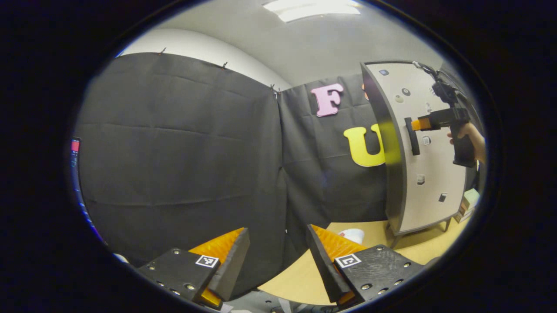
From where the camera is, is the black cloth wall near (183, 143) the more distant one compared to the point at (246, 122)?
nope
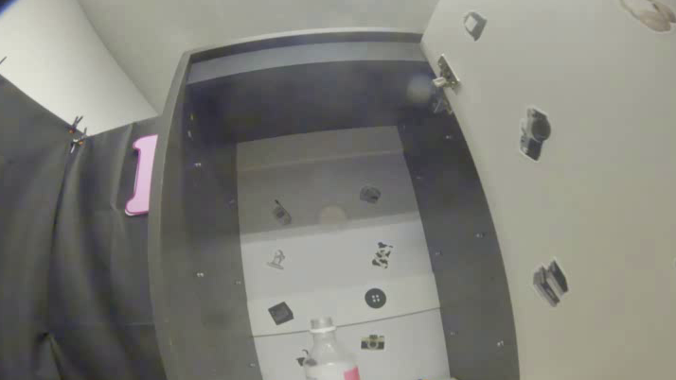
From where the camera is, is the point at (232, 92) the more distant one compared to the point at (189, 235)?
yep
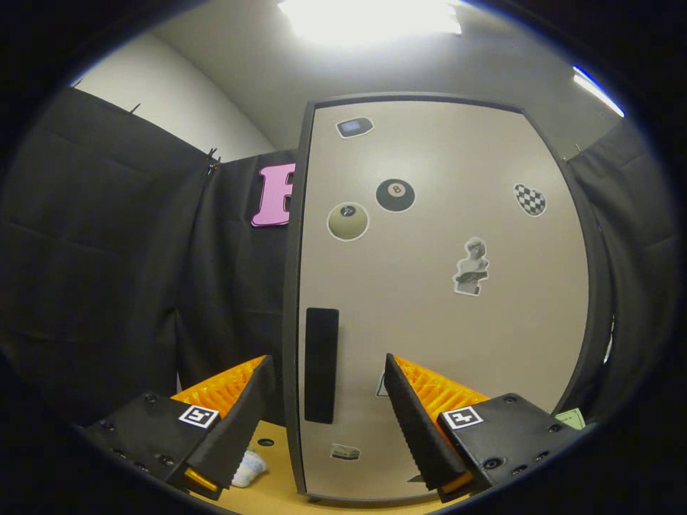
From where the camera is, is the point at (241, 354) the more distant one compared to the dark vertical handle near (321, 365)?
yep
